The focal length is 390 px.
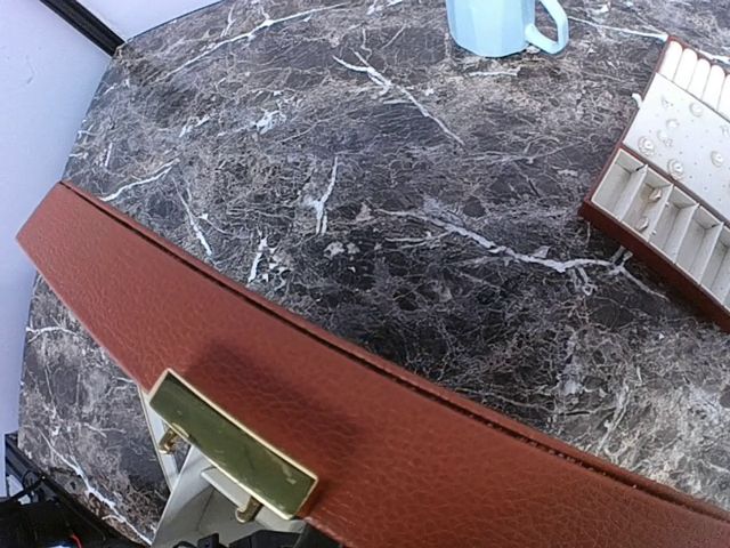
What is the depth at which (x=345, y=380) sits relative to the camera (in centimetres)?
8.0

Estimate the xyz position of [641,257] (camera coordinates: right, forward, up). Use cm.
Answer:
(20.3, 22.5, 1.3)

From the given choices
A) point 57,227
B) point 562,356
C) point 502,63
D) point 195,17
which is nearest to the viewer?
point 57,227

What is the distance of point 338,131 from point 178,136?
0.670ft

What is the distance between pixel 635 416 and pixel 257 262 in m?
0.32

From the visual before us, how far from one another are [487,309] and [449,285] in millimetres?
32

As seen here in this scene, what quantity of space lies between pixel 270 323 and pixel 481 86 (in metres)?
0.30

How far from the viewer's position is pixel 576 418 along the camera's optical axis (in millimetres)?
222

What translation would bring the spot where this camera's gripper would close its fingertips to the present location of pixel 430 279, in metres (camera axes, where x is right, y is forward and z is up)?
(0.054, 0.183, 0.049)

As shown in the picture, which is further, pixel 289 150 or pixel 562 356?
pixel 289 150

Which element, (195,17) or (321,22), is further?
(195,17)

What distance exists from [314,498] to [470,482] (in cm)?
3.0

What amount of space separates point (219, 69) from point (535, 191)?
14.93 inches

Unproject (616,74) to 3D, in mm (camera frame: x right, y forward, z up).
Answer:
(231, 259, 176)

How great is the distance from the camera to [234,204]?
34.9 cm

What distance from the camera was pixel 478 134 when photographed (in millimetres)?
289

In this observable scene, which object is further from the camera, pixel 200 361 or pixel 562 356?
pixel 562 356

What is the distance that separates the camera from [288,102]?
358mm

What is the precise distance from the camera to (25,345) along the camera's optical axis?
435 millimetres

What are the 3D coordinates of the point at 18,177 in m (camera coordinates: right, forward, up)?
(-0.536, 0.451, 0.156)

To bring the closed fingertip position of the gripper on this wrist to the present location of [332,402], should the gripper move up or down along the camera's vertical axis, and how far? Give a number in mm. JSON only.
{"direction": "up", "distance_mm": 26}

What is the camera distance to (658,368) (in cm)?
20.9

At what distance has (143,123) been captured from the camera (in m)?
0.43

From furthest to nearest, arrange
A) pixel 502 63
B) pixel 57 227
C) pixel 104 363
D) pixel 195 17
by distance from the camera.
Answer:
1. pixel 195 17
2. pixel 104 363
3. pixel 502 63
4. pixel 57 227

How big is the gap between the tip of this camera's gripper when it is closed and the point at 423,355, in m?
0.18

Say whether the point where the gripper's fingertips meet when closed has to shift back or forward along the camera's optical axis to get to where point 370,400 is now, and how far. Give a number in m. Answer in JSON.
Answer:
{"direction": "back", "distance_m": 0.017}

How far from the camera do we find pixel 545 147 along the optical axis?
269mm
